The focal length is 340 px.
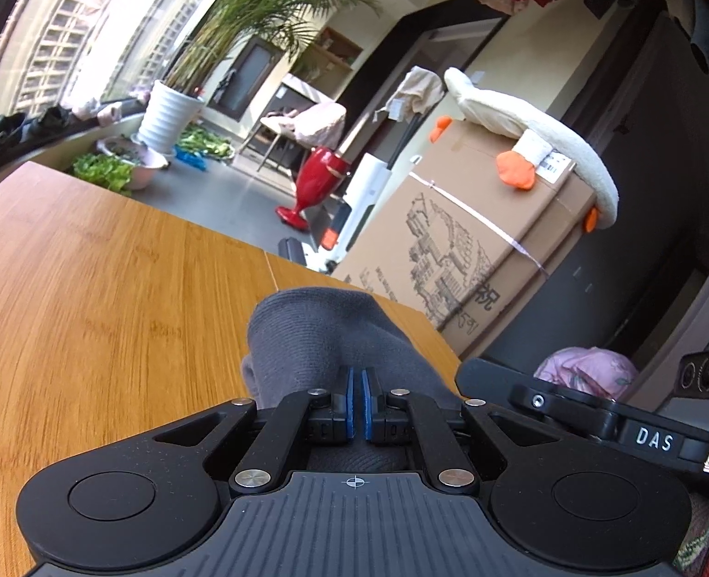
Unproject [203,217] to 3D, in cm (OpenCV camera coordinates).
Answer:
(-70.6, -33.6, 149.1)

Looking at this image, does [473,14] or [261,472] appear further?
[473,14]

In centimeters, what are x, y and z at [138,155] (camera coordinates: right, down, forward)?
(-94.1, -58.4, 121.6)

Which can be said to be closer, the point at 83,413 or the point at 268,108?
the point at 83,413

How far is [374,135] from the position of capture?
3.553m

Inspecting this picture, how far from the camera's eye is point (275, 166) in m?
3.086

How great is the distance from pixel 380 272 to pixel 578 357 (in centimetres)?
91.3

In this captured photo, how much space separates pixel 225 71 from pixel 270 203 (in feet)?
6.310

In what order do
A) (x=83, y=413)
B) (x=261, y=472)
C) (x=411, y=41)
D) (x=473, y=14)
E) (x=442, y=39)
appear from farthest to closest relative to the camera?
(x=411, y=41) → (x=442, y=39) → (x=473, y=14) → (x=83, y=413) → (x=261, y=472)

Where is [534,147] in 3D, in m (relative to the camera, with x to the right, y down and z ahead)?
(0.327, -0.257, 0.531)

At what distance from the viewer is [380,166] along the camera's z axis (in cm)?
135.7

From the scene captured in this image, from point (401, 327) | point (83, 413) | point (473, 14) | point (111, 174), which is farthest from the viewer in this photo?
point (473, 14)

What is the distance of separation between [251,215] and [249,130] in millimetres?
1809

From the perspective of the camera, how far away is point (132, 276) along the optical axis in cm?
18.8

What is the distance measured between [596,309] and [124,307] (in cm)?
288.9

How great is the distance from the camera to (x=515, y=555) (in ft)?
0.124

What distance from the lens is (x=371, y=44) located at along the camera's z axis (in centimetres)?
321.8

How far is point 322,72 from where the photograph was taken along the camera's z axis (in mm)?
3418

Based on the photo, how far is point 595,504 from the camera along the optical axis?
0.144ft

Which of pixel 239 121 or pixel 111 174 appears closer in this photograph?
pixel 111 174

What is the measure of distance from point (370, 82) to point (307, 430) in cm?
402.7

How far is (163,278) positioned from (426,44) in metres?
3.971

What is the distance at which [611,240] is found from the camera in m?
1.890
